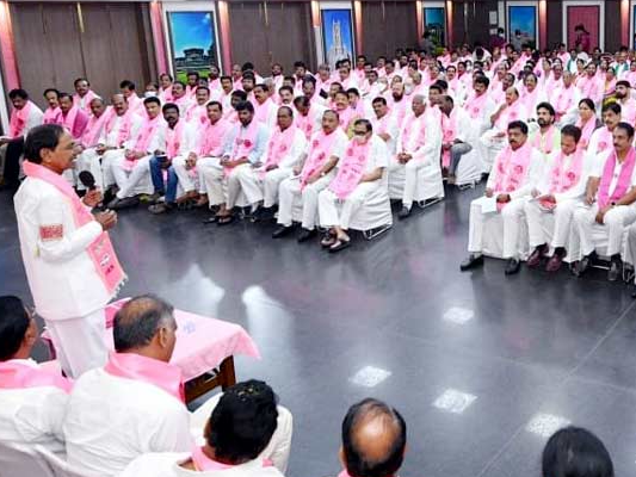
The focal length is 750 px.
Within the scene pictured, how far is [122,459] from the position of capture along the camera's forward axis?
7.72ft

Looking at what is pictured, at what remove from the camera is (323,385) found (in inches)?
172

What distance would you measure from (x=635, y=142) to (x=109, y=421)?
7082 millimetres

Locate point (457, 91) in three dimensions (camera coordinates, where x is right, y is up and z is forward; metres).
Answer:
(2.37, 2.50, 12.74)

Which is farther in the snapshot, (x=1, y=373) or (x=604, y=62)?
(x=604, y=62)

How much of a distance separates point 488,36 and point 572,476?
2238cm

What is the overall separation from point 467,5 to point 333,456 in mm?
19857

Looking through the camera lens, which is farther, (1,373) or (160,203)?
(160,203)

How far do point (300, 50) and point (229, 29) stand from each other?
2.14m

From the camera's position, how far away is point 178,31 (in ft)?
46.3

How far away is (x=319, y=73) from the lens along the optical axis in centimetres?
1379

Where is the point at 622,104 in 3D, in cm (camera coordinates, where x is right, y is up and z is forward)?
(382, 169, 939)

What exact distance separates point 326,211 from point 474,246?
58.4 inches

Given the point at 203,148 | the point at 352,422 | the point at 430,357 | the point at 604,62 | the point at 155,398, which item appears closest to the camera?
the point at 352,422

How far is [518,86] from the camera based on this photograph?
11.3 m

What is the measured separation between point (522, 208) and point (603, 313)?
1241 millimetres

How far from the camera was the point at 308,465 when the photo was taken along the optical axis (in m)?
3.60

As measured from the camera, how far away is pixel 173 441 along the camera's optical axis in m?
2.40

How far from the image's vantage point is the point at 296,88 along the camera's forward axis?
40.6 ft

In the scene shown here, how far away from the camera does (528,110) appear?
1049 centimetres

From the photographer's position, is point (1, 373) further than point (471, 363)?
No

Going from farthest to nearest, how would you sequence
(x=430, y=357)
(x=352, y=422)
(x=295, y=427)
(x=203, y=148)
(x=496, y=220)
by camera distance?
1. (x=203, y=148)
2. (x=496, y=220)
3. (x=430, y=357)
4. (x=295, y=427)
5. (x=352, y=422)

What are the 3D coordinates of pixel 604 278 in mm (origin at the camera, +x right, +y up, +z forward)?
(2208, -308, 5783)
